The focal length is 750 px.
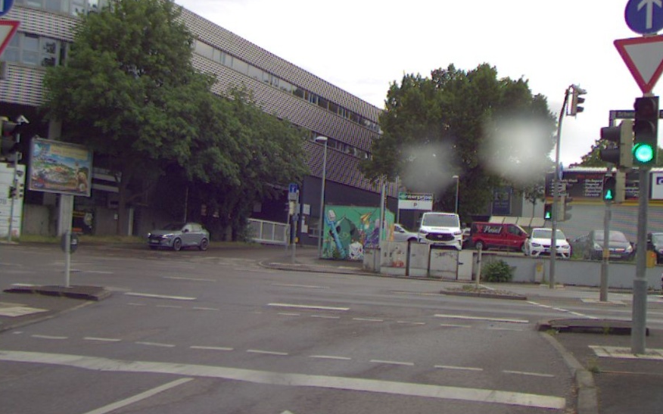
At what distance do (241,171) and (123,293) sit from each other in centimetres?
4387

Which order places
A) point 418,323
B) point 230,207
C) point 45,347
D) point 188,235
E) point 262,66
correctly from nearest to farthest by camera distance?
point 45,347 → point 418,323 → point 188,235 → point 230,207 → point 262,66

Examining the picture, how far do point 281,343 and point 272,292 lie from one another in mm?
6079

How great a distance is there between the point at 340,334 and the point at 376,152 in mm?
61292

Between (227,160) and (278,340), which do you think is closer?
(278,340)

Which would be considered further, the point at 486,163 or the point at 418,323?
the point at 486,163

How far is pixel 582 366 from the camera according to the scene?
7.48 meters

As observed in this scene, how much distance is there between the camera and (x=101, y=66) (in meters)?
42.5

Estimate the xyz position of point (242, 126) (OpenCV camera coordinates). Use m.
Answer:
(-5.88, -5.13, 48.86)

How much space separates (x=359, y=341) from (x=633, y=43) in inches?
196

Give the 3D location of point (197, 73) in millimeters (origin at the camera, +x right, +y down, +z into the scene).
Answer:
(-9111, -8663, 50111)

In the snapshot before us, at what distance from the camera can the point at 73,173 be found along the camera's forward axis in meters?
43.6

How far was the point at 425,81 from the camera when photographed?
7348 cm

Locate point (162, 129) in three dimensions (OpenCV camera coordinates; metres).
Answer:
(-9.57, -4.24, 41.61)

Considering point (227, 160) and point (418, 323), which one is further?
point (227, 160)

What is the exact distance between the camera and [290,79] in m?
70.6

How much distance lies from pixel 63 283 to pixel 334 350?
7188mm

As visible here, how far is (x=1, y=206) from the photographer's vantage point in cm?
4050

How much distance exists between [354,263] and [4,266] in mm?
17811

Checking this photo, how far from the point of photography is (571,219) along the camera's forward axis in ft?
160

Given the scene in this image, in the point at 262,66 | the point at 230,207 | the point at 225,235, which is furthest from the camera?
the point at 262,66

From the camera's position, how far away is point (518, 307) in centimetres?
1338

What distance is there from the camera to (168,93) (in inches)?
1696
